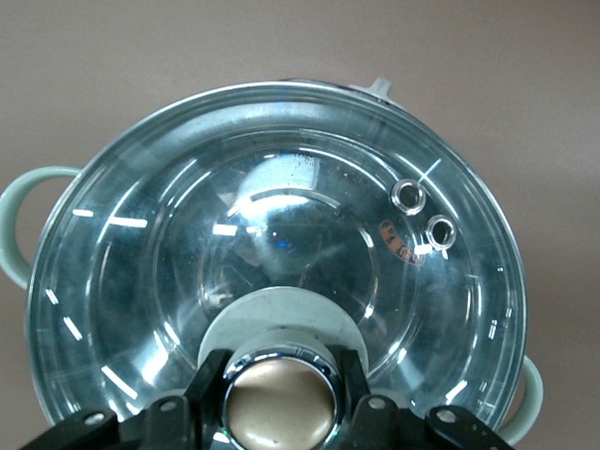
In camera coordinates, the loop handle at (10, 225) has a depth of 19 centimetres.
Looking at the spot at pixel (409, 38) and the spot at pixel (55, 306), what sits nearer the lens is the spot at pixel (55, 306).
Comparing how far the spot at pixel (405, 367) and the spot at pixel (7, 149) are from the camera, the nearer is the spot at pixel (405, 367).
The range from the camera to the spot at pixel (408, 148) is 18 centimetres.
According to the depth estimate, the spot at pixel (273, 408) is 13 centimetres from the camera.
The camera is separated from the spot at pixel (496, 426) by 18 centimetres.
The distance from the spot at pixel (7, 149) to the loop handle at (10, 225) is 15 centimetres.
